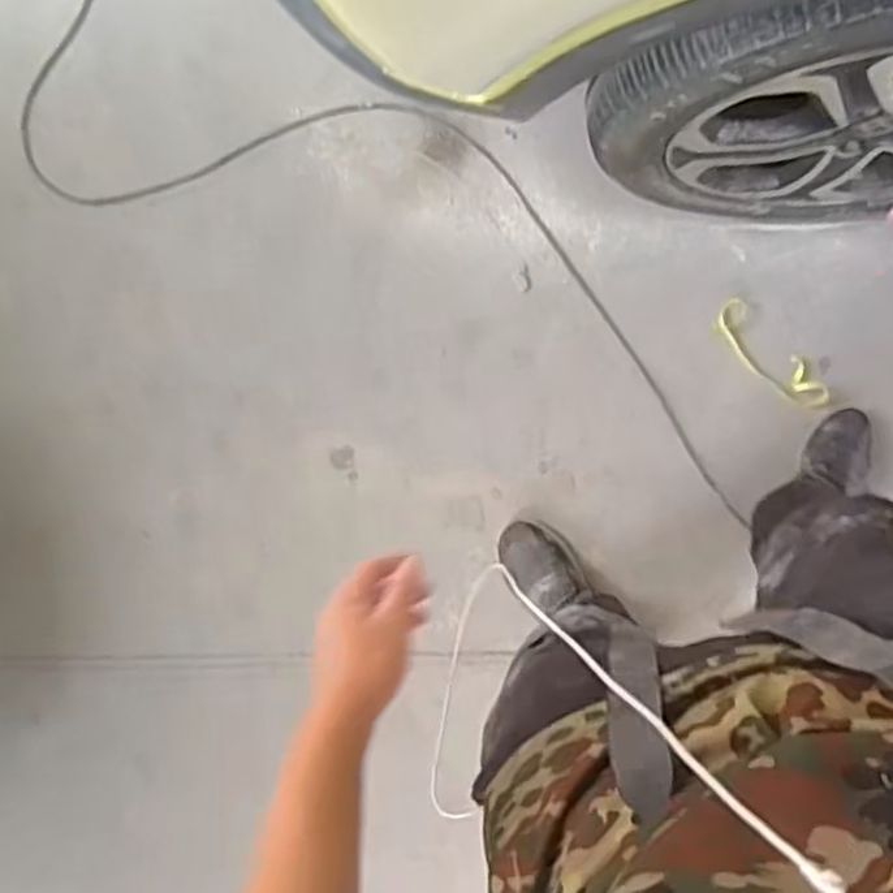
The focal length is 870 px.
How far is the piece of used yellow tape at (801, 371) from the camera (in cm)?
129.1
